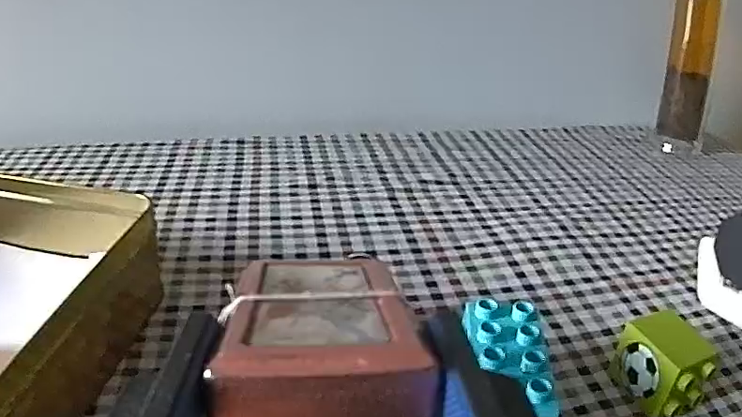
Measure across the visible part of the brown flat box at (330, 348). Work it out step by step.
True span ≈ 4.0 cm
Endpoints: (216, 348), (431, 348)
Apparent span = 431 - 216 = 215 px
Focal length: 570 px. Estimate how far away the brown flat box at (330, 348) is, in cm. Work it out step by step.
Distance from the camera = focal length * true span / apparent span = 570 * 4.0 / 215 = 10.6 cm
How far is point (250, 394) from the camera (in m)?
0.094
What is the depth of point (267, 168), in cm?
44.6
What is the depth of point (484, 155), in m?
0.486
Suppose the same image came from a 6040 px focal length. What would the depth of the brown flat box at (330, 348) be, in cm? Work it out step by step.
Distance from the camera = focal length * true span / apparent span = 6040 * 4.0 / 215 = 112.4 cm
